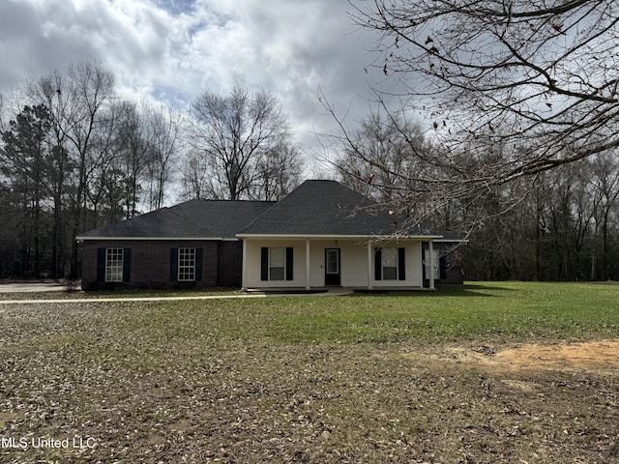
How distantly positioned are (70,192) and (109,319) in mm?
26258

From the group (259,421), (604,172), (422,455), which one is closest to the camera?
(422,455)

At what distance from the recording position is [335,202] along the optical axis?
2130 centimetres

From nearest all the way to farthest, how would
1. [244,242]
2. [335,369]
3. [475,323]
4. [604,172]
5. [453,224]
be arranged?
[453,224], [335,369], [475,323], [244,242], [604,172]

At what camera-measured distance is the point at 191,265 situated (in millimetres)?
21047

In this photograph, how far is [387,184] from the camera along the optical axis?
4.74 m

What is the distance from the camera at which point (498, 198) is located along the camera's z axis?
483 cm

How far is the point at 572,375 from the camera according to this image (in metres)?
6.10

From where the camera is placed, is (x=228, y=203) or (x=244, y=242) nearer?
(x=244, y=242)

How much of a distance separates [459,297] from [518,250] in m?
23.5

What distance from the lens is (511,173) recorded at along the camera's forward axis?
4.32 metres

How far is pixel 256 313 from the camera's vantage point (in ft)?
40.0

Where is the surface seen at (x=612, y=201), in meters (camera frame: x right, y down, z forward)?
(26.17, -2.63, 37.47)

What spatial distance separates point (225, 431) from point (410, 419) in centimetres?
187

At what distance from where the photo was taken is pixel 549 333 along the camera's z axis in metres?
9.27

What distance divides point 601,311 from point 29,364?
47.3 ft

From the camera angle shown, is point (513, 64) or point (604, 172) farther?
point (604, 172)

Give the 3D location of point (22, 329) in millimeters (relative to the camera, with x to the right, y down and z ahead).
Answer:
(-6695, 2269, 10133)

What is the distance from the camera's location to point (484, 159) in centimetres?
462

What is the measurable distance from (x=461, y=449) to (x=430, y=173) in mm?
2668

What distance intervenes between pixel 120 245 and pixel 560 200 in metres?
34.3

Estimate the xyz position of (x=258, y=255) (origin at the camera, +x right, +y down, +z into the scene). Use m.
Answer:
(-2.37, 1.11, 20.30)
